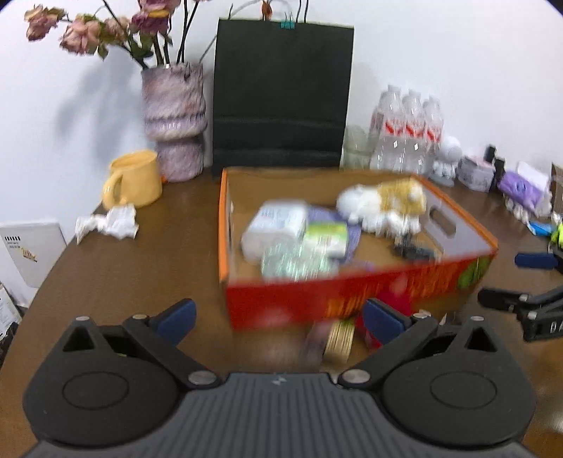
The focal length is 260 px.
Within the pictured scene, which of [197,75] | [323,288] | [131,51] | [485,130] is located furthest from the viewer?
[485,130]

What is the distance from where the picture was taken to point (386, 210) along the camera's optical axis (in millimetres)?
365

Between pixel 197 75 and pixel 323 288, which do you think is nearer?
pixel 323 288

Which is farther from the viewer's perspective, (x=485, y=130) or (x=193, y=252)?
(x=485, y=130)

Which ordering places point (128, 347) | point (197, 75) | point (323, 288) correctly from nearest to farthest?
point (128, 347)
point (323, 288)
point (197, 75)

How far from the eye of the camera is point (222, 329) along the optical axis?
0.774 feet

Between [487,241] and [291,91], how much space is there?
405 millimetres

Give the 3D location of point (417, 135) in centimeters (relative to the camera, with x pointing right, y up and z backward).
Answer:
(33.7, 24.5, -55.0)

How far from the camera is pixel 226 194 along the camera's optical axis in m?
0.312

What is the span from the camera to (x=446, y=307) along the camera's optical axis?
0.857ft

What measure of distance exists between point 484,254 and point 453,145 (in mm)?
459

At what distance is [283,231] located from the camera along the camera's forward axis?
28.2 centimetres

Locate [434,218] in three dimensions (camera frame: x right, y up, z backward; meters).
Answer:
(0.249, 0.027, -0.372)

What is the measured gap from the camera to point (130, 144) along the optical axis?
0.548m

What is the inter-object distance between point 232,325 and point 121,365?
0.563 feet

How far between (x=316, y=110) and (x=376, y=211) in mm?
228

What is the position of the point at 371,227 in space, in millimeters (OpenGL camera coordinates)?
(129, 12, -360)

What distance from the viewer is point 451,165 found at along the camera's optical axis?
599mm

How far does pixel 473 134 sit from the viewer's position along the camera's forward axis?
0.604 meters

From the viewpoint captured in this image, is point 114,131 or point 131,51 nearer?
point 131,51

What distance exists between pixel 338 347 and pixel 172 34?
0.643 m

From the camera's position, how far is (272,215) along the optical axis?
317mm

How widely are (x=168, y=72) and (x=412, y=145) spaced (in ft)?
1.868
